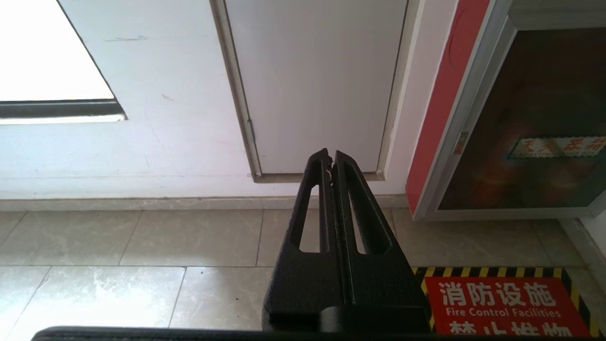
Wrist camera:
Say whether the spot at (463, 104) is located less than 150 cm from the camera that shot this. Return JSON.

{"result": true}

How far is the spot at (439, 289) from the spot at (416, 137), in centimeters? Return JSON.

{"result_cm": 58.6}

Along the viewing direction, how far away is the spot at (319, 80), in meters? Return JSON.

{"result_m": 1.004}

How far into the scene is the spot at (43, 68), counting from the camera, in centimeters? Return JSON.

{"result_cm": 104.5}

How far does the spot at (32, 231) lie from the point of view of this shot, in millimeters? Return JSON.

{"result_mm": 1452}

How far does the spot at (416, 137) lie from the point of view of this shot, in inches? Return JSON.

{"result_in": 44.3}

